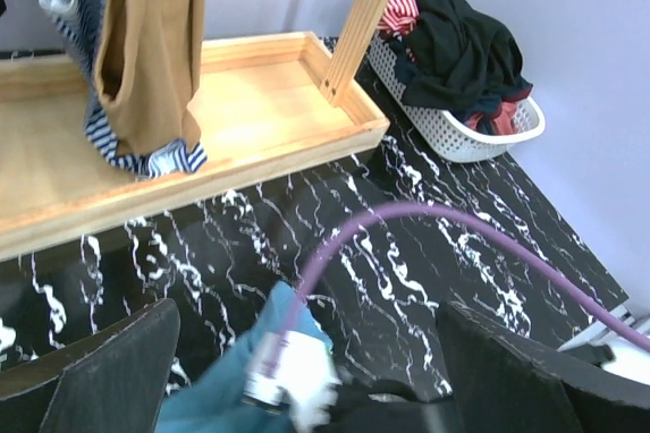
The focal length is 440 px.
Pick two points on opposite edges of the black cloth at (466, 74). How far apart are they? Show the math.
Actual size ≈ 19.7 cm
Edges: (465, 119), (470, 6)
Apparent size = √((470 - 465)² + (119 - 6)²) = 113 px
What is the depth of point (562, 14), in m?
0.749
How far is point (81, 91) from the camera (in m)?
0.597
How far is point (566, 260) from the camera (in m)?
0.752
